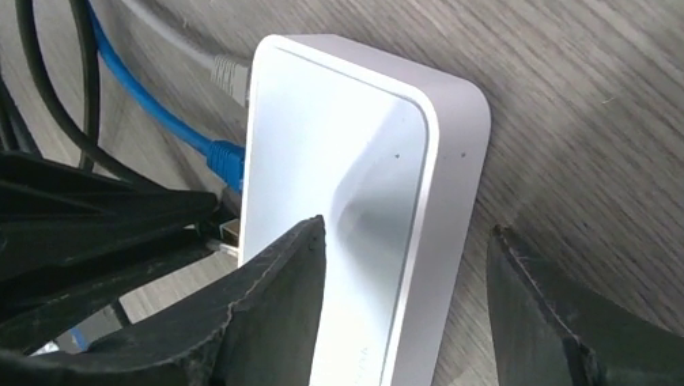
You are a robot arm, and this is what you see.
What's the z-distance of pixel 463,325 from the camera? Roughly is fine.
165 mm
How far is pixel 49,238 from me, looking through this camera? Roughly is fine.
193 mm
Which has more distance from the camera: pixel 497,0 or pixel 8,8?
pixel 8,8
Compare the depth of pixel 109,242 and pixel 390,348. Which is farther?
pixel 109,242
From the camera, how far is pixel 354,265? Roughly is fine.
157 mm
